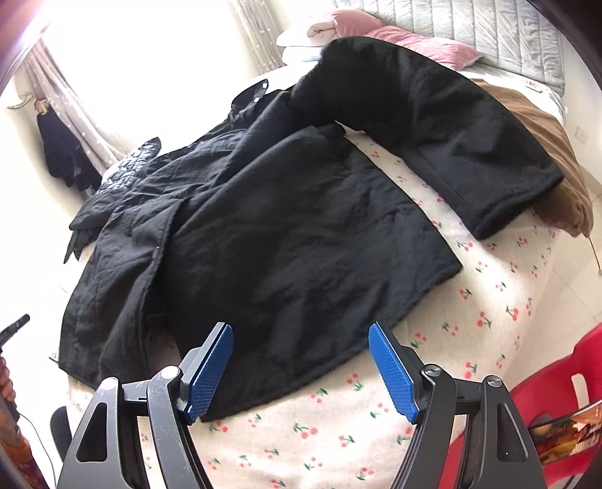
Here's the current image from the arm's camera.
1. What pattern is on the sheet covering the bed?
The sheet has a pattern of small red cherry-like shapes with green on a pale background.
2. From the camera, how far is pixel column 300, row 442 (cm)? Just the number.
12.7
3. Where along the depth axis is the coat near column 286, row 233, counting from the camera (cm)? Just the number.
21.5
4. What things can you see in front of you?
I can see a bed with a patterned sheet, a black garment, a brown cloth, pink pillows, curtains, a dark garment hanging on the wall and a red chair.
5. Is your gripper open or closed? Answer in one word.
Open
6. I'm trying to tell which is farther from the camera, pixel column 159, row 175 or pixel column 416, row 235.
pixel column 159, row 175
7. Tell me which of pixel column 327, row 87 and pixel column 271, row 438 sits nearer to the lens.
pixel column 271, row 438
